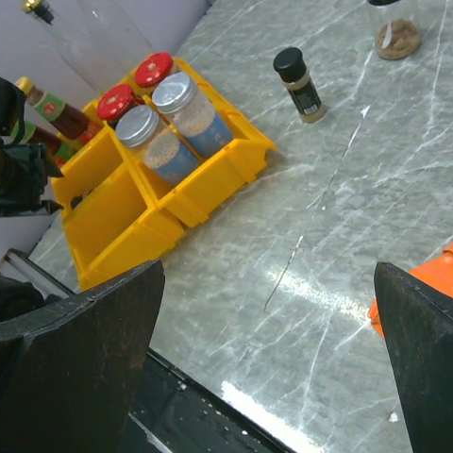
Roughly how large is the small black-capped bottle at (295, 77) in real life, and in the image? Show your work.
Actual size ≈ 10.7 cm
Opposite edges: (283, 50), (314, 120)
Size in the image = √((314 − 283)² + (120 − 50)²) = 77 px
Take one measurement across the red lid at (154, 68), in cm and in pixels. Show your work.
Actual size ≈ 6.5 cm
Opposite edges: (138, 85), (169, 54)
Size in the image = √((169 − 138)² + (85 − 54)²) = 44 px
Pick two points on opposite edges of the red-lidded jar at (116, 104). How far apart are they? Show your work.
Actual size ≈ 6.2 cm
Opposite edges: (100, 118), (132, 91)
Size in the image = √((132 − 100)² + (118 − 91)²) = 42 px
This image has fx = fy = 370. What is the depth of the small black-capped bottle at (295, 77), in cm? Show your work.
Depth = focal length × actual size / size in the image = 370 × 10.7 / 77 = 51.4 cm
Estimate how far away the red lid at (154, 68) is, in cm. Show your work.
Depth = focal length × actual size / size in the image = 370 × 6.5 / 44 = 54.7 cm
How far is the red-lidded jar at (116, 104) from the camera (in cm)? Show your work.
Depth = focal length × actual size / size in the image = 370 × 6.2 / 42 = 54.6 cm
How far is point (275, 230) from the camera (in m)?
0.487
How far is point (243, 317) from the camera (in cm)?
44.7
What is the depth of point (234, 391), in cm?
40.8
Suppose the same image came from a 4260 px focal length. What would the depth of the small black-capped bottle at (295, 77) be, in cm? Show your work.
Depth = focal length × actual size / size in the image = 4260 × 10.7 / 77 = 592.0 cm
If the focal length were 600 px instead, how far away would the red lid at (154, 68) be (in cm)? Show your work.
Depth = focal length × actual size / size in the image = 600 × 6.5 / 44 = 88.6 cm
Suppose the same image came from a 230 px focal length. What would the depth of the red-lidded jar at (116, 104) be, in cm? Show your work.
Depth = focal length × actual size / size in the image = 230 × 6.2 / 42 = 34.0 cm
